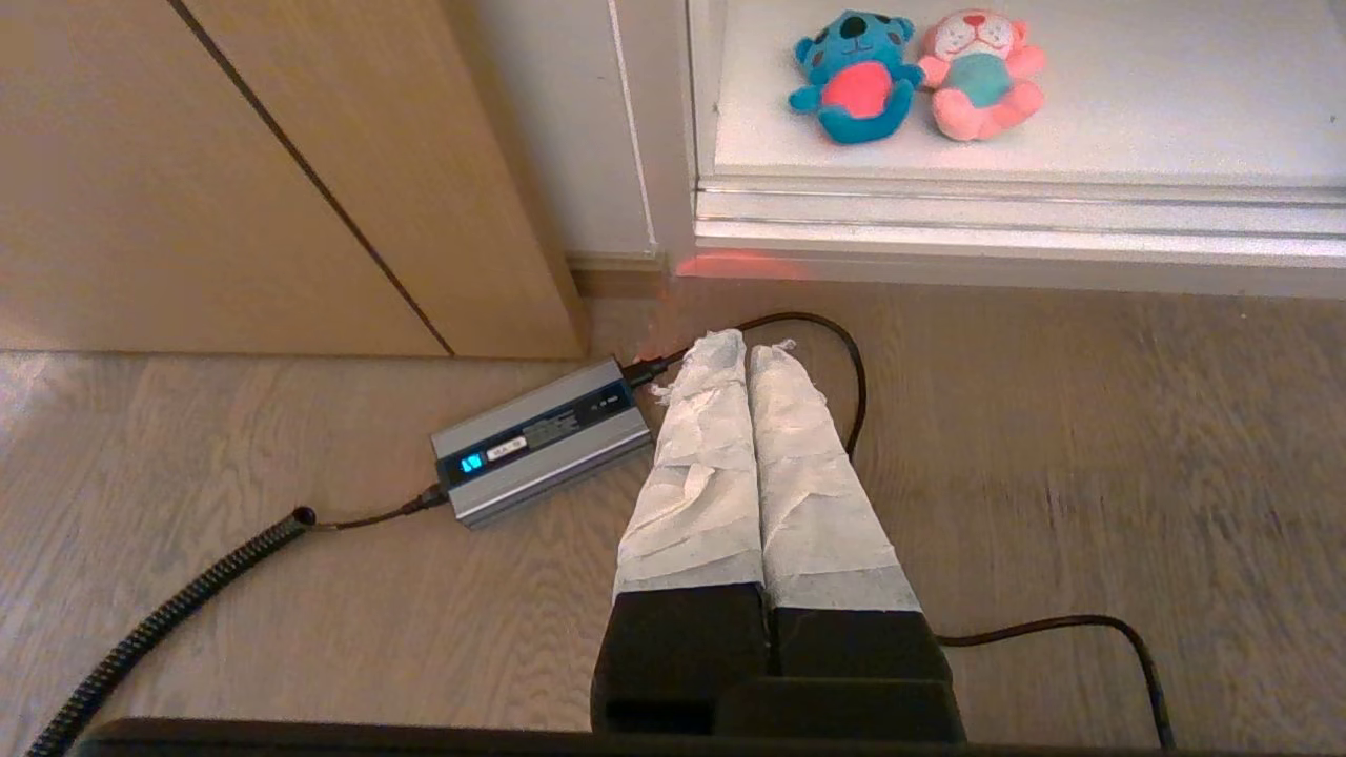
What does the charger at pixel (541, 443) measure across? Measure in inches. around 4.3 inches
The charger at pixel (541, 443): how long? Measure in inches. around 9.0 inches
